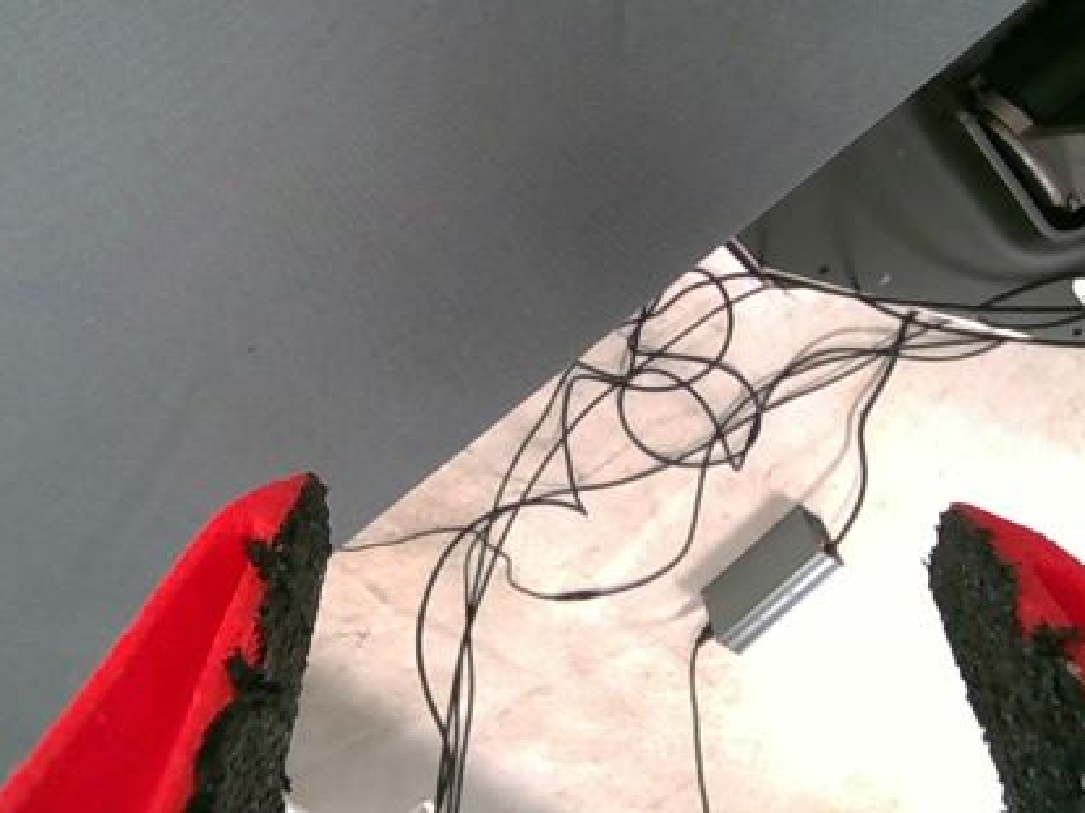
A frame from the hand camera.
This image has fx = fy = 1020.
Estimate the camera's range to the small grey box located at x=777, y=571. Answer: Estimated at 143 cm.
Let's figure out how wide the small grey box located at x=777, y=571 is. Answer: Approximately 9 cm.
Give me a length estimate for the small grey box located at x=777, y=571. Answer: Looks like 22 cm.
